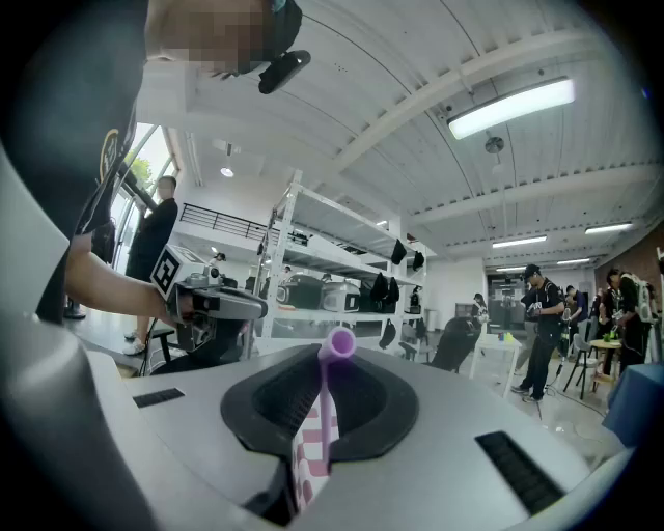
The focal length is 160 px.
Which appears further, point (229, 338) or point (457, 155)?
point (457, 155)

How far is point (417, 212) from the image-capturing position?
2764 mm

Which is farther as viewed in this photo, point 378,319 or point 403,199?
point 403,199

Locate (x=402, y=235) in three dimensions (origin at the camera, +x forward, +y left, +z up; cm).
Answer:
(258.3, -121.2, 49.1)

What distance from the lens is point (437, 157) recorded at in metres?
1.507

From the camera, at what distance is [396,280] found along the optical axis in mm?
1602

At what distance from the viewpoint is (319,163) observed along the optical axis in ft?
5.957

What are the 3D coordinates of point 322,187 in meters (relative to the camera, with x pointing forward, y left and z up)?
(4.086, 0.290, 2.135)

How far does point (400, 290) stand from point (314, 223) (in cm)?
169.2

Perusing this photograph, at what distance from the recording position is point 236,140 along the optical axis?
4.496 ft

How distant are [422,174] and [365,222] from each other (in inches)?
55.31

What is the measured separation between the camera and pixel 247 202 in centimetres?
580.7

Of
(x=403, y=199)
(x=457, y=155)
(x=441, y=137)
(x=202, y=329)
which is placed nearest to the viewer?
(x=202, y=329)

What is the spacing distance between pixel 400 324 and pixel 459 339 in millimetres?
1262

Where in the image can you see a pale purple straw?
[327, 414]

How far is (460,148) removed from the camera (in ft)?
4.199

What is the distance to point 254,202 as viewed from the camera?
5.927m

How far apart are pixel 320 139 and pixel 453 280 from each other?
5.493 meters
